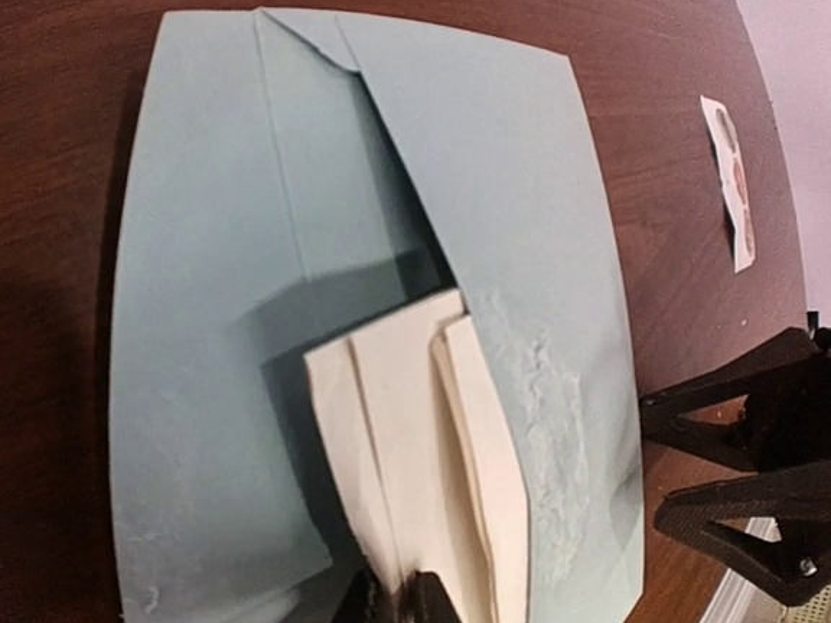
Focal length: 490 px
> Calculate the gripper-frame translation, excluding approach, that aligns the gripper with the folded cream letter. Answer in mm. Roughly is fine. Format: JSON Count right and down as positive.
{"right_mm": 3, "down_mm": -33}
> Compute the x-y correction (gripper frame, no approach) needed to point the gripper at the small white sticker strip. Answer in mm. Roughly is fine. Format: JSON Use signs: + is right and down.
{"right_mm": 218, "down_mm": -77}
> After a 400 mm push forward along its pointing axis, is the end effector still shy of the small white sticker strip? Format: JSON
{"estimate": false}
